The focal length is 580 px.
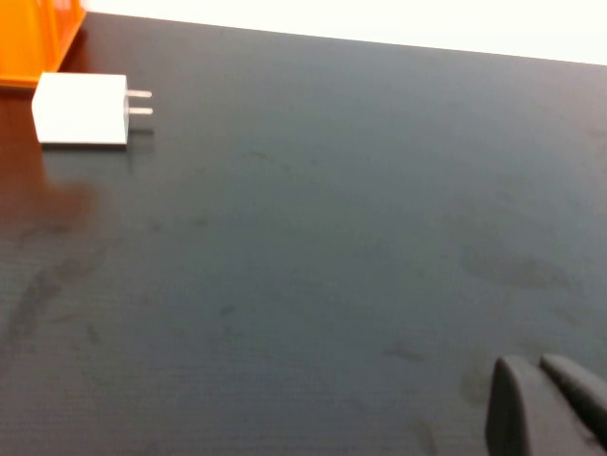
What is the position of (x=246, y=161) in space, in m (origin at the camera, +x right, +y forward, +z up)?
(-0.039, 0.403, 0.046)

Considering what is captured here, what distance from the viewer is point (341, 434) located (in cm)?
25.6

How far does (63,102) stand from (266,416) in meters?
0.244

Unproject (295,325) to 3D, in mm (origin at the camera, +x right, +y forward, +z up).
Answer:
(-4, 299, -50)

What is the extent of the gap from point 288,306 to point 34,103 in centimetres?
21.1

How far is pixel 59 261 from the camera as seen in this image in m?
0.308

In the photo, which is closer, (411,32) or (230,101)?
(230,101)

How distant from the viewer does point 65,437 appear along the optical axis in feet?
0.778

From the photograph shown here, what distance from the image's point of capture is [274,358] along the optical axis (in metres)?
0.282

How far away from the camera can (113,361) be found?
0.877ft

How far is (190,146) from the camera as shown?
406 mm

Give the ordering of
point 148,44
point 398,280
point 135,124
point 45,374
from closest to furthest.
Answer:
1. point 45,374
2. point 398,280
3. point 135,124
4. point 148,44

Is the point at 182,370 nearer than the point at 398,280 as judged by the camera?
Yes

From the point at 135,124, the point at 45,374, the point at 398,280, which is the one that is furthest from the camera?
the point at 135,124

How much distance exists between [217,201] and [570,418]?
0.294 meters

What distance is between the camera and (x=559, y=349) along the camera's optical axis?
314 mm

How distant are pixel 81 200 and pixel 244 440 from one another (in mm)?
180

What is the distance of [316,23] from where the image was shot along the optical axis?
22.86 inches

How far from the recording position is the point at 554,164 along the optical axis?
0.461 m

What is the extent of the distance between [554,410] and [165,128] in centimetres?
36.8

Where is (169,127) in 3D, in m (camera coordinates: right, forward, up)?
(-0.096, 0.421, 0.072)

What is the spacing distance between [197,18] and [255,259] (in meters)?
0.327
